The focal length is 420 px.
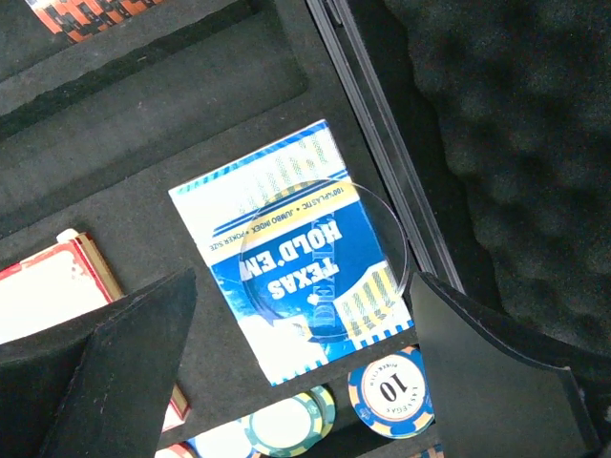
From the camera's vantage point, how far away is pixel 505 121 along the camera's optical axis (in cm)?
14.0

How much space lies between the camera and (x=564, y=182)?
0.443 feet

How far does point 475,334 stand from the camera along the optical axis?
0.284ft

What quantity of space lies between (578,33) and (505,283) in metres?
0.095

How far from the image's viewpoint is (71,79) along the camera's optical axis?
0.520ft

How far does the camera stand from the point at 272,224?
0.513 feet

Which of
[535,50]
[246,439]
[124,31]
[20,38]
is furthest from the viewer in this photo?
[246,439]

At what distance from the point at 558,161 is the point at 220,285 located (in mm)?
130

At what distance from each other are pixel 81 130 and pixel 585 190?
19.9 cm

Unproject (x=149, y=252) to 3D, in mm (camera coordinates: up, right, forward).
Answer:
(-10, -63, 170)

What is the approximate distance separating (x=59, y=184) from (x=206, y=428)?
0.128 metres

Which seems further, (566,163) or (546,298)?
(546,298)

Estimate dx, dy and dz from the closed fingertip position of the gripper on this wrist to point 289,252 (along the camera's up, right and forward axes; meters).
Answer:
(0.009, -0.005, 0.008)

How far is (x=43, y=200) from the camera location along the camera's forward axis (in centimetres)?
19.0

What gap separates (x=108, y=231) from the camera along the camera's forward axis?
0.169 metres

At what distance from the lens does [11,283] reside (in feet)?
0.548

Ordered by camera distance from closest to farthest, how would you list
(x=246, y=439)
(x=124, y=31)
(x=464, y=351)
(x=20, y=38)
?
(x=464, y=351)
(x=124, y=31)
(x=20, y=38)
(x=246, y=439)

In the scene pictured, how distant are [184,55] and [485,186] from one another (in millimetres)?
134

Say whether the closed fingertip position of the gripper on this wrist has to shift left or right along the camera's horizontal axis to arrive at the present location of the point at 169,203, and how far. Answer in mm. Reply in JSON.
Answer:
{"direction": "left", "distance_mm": 53}

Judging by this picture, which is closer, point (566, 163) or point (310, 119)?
point (566, 163)

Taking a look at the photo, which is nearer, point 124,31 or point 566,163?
point 566,163

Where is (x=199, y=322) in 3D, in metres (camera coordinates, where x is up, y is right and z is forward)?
(-0.039, -0.045, 0.176)

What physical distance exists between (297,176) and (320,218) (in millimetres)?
17

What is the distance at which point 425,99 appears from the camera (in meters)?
0.156

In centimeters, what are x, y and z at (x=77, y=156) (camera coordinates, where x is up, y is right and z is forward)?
(3.2, -10.1, 18.6)

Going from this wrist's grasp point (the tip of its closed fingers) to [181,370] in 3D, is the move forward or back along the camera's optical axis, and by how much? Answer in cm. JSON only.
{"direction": "forward", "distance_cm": 3.1}

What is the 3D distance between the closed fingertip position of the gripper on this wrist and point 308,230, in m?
0.019
